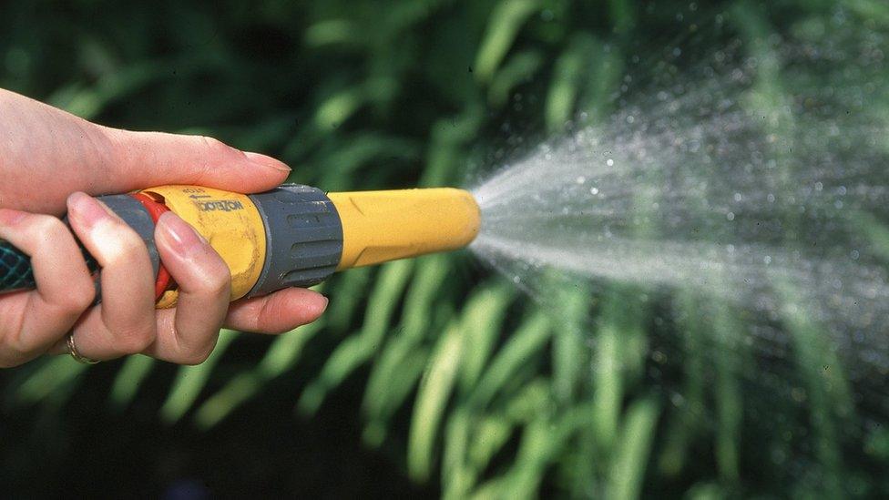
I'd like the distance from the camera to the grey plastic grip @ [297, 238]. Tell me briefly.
The distance between the lens and the grey plastic grip @ [297, 238] is 0.503 meters.
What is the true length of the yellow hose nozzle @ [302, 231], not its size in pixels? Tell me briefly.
End to end, the yellow hose nozzle @ [302, 231] spans about 0.135 meters.
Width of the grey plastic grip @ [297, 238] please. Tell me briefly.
The physical width of the grey plastic grip @ [297, 238] comes out to 0.038 meters.
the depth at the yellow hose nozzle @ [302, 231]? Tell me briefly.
The distance from the camera to the yellow hose nozzle @ [302, 231] is 0.505 meters.
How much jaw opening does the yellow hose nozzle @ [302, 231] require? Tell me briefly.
The breadth of the yellow hose nozzle @ [302, 231] is about 0.037 meters.
